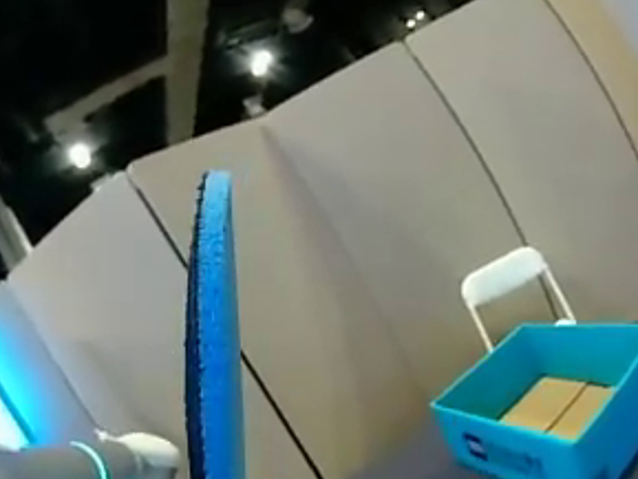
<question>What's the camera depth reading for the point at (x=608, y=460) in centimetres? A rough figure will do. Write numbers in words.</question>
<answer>fifty-two centimetres</answer>
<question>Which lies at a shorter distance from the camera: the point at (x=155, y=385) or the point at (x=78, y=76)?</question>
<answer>the point at (x=155, y=385)</answer>
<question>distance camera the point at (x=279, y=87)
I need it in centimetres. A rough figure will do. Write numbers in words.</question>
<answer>five hundred forty-five centimetres</answer>
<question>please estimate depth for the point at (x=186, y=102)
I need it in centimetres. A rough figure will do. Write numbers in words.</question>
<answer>five hundred forty-six centimetres</answer>
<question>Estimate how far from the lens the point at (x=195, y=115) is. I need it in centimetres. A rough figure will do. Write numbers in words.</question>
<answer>five hundred sixty-seven centimetres</answer>
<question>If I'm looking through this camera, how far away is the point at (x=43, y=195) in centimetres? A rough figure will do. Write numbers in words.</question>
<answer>five hundred eight centimetres</answer>
